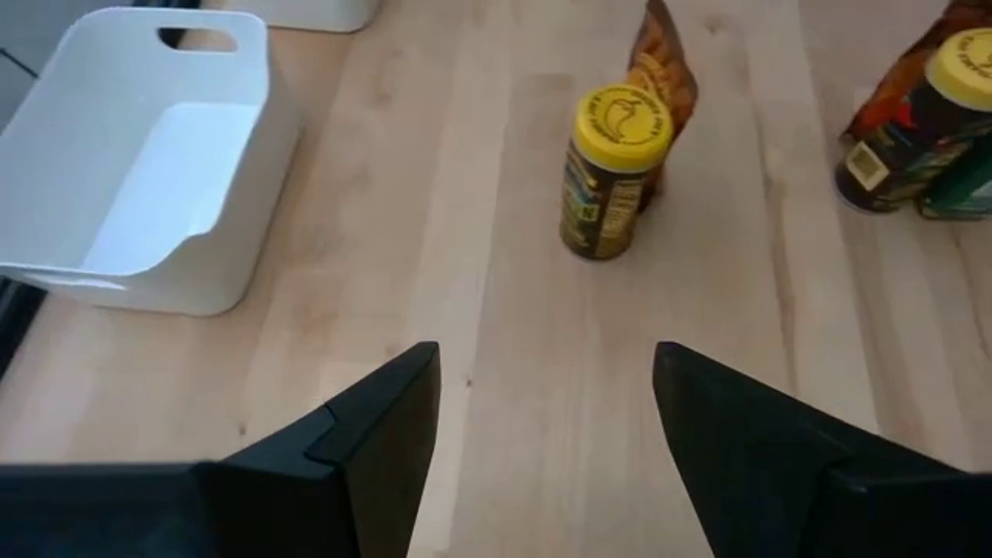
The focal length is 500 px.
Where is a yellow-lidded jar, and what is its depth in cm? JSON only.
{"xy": [622, 132], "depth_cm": 24.2}
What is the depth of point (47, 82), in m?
0.32
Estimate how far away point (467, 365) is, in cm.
30.9
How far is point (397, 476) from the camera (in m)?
0.08
